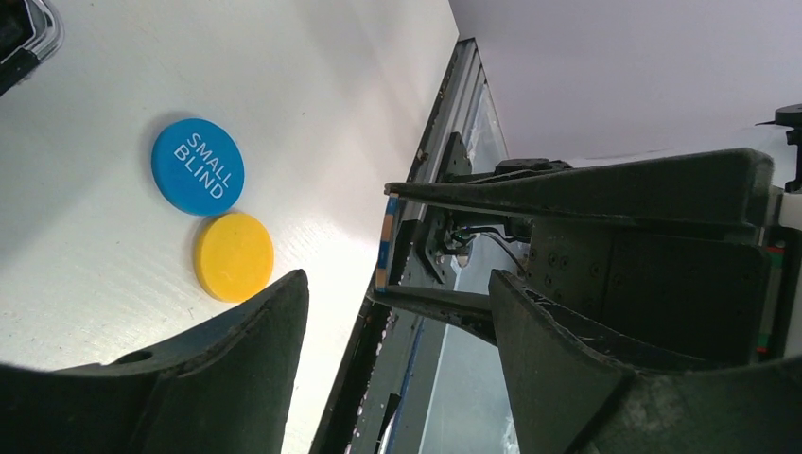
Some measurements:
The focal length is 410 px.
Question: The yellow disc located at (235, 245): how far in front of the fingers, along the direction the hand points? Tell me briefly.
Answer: Estimated 0.053 m.

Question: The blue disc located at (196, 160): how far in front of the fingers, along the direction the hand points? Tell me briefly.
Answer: Estimated 0.075 m.

